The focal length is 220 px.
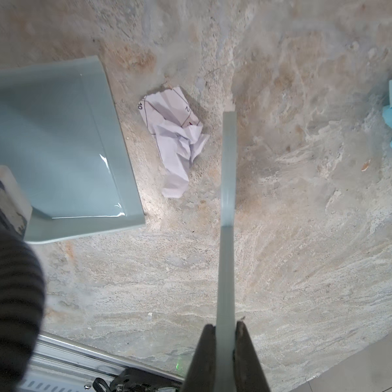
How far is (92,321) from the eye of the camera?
0.960 feet

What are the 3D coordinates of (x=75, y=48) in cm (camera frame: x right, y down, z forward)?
(-8.0, -9.3, 16.7)

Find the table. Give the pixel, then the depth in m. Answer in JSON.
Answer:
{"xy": [307, 255], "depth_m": 0.259}

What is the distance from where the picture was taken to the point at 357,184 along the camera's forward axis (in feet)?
0.714

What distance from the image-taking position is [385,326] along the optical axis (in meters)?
0.341

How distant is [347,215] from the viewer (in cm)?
23.4

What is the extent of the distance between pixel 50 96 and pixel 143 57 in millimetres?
74

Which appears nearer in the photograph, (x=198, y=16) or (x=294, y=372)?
(x=198, y=16)

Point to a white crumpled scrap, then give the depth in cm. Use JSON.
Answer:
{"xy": [177, 143], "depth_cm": 17.9}

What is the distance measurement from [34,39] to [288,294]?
35.0 centimetres

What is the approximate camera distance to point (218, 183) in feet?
0.702

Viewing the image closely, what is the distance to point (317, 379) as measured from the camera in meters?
0.452

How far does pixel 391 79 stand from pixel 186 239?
0.233m

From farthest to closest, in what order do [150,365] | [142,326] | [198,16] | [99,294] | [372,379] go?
[372,379] > [150,365] > [142,326] > [99,294] > [198,16]

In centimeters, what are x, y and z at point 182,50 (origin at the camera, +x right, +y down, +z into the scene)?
(-0.9, -9.7, 16.7)

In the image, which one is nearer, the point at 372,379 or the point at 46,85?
the point at 46,85

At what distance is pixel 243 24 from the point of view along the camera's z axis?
161mm

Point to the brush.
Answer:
[227,202]

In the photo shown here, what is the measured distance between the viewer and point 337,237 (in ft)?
0.816

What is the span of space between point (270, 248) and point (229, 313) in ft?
0.610
